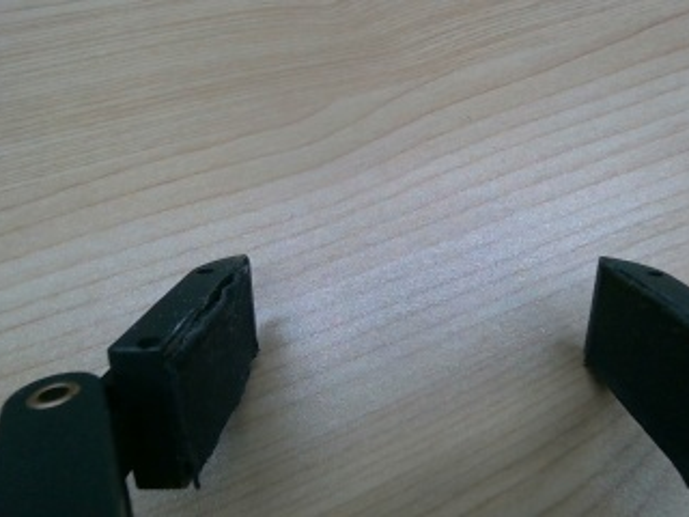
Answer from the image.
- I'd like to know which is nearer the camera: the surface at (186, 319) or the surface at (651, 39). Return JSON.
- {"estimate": "surface at (186, 319)"}
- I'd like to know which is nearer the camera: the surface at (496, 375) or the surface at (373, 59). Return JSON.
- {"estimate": "surface at (496, 375)"}
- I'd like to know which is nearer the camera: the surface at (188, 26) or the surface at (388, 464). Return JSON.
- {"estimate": "surface at (388, 464)"}
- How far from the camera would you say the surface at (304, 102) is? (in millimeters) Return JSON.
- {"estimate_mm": 144}
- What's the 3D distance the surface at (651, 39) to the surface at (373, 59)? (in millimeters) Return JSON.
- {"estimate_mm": 94}
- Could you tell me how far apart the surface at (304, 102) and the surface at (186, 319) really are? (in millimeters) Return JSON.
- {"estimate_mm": 92}
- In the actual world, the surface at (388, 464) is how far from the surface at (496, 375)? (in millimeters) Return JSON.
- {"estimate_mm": 30}
